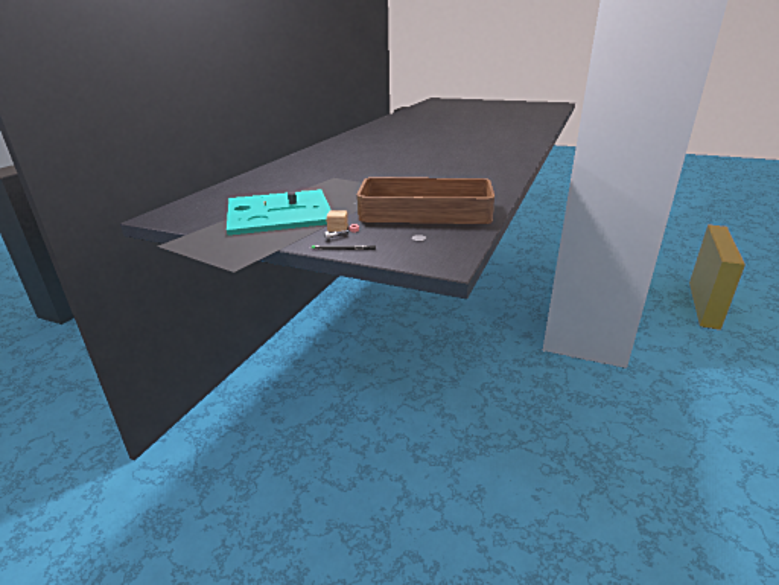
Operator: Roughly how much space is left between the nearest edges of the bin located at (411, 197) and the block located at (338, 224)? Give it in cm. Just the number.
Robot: 3.4
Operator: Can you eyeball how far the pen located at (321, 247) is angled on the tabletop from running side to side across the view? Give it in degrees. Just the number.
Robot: 3
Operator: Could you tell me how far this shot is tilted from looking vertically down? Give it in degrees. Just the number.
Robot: 61
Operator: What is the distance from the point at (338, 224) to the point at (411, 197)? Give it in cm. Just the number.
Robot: 15.0
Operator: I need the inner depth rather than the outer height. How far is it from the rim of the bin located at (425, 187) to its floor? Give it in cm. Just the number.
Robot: 4.6
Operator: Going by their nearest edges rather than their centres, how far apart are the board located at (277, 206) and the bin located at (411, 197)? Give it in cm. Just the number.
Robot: 4.8
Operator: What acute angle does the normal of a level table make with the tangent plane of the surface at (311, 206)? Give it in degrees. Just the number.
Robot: 89
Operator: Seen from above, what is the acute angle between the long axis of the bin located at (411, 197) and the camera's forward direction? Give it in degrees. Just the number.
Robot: 84
